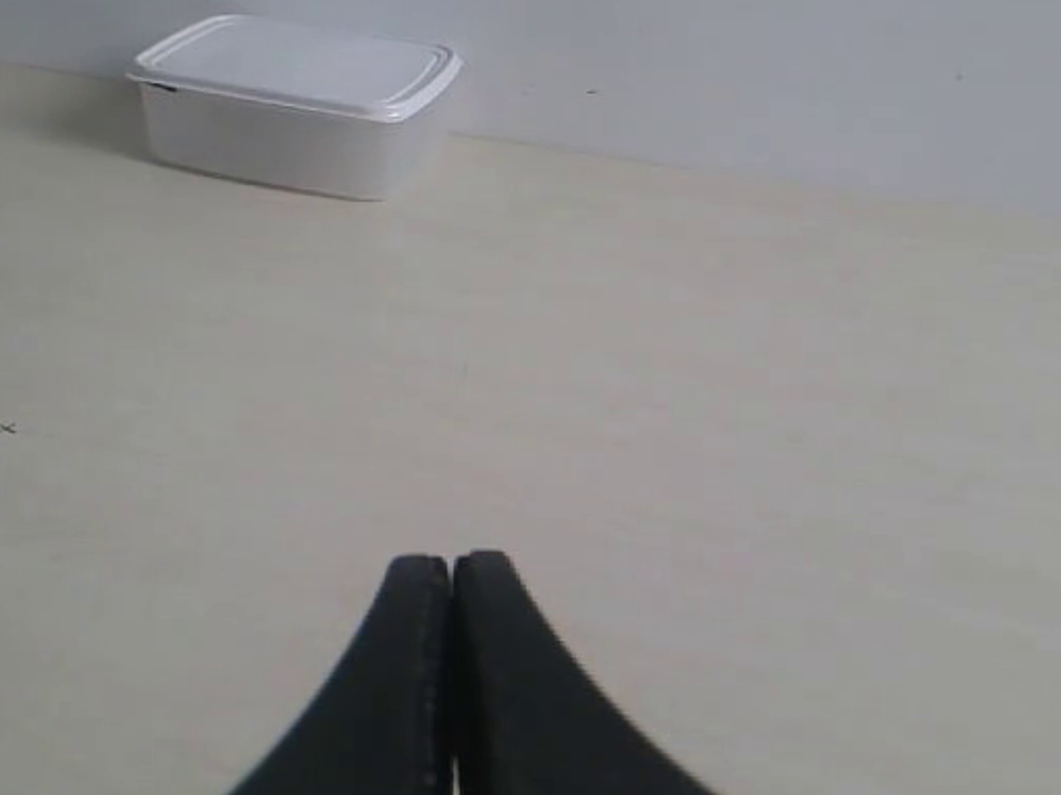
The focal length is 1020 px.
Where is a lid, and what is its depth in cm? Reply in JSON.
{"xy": [244, 57], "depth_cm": 64.8}
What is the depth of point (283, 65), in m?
0.635
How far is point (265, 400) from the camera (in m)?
0.450
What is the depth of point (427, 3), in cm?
67.6
